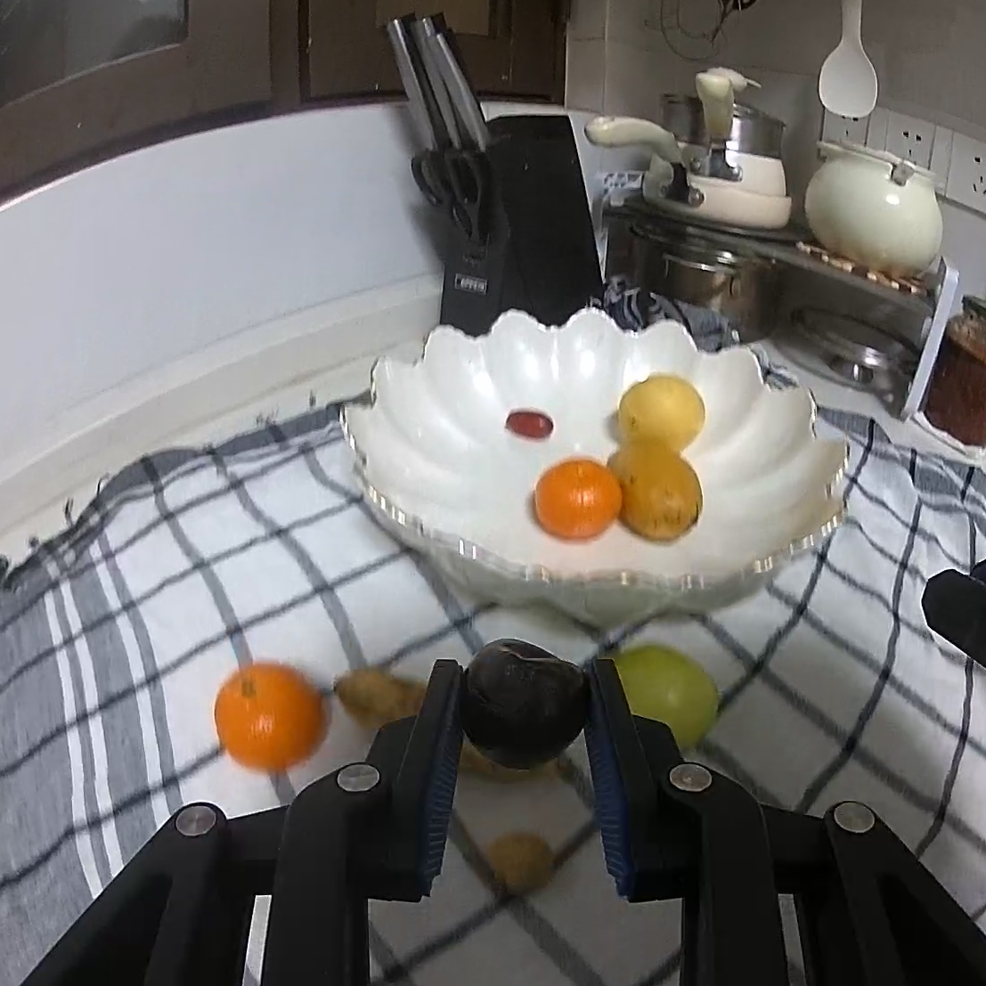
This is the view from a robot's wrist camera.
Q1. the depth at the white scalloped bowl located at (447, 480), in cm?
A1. about 33.7 centimeters

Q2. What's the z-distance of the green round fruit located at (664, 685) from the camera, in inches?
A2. about 7.6 inches

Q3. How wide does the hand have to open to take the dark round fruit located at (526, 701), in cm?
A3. about 2.6 centimeters

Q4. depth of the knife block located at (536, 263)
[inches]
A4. about 18.0 inches

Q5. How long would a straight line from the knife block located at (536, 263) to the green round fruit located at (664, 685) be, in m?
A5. about 0.404 meters

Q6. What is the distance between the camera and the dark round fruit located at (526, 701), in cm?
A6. about 10.8 centimeters

